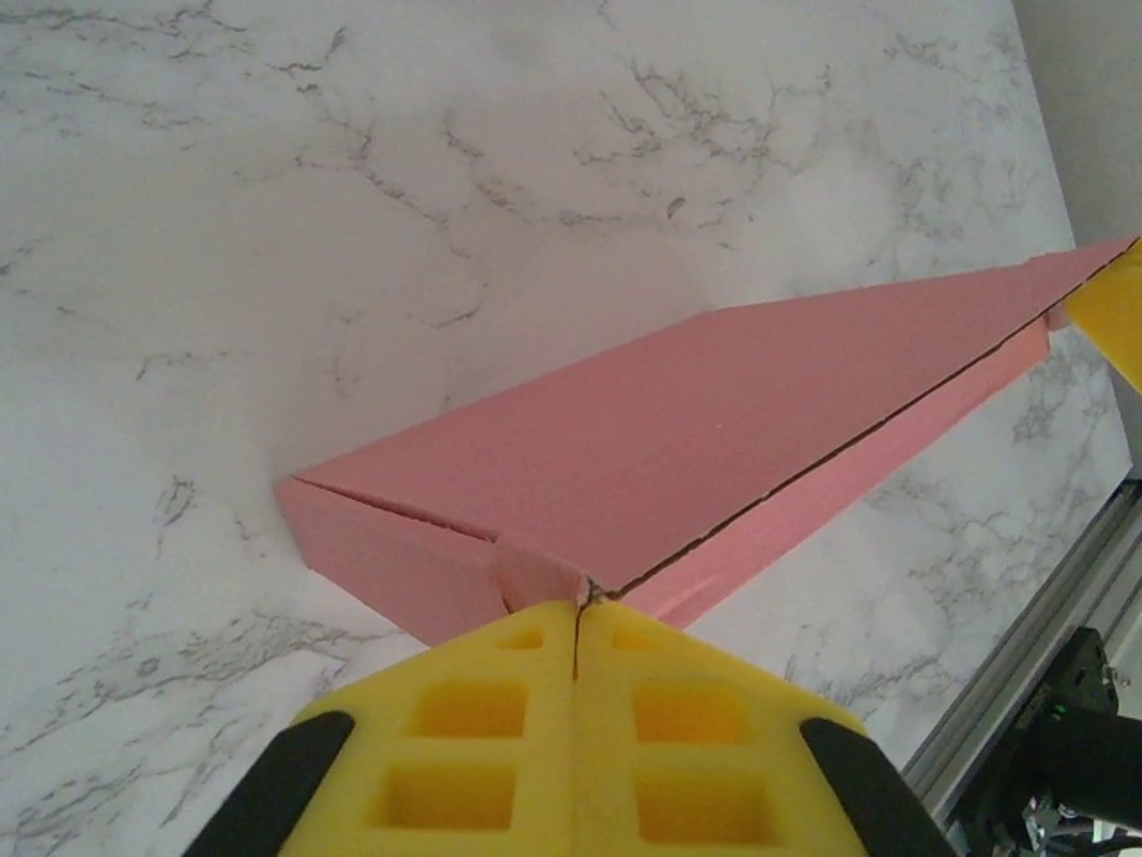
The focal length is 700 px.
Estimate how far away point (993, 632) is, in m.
0.43
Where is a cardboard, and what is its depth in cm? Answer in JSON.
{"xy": [655, 468], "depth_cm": 13.6}
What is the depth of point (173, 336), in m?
0.20
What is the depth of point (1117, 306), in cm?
18.3
